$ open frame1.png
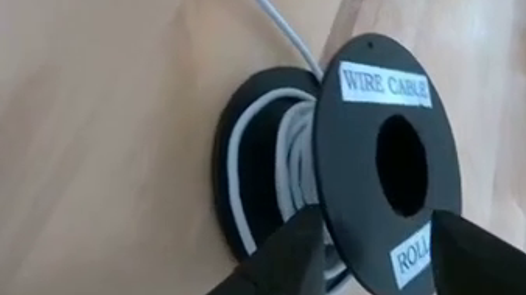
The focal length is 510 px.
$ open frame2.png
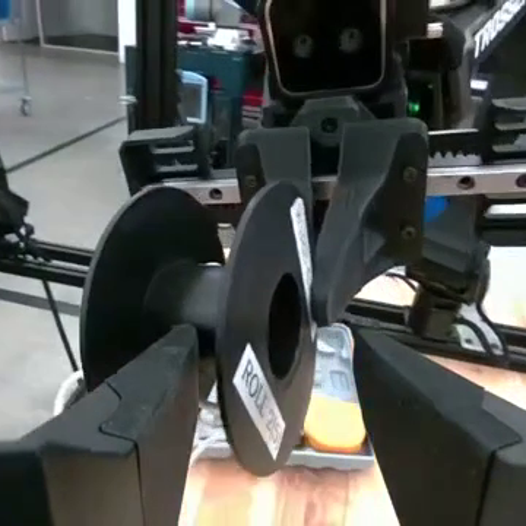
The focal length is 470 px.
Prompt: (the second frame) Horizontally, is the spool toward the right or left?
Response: Left.

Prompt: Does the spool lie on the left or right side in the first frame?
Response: Right.

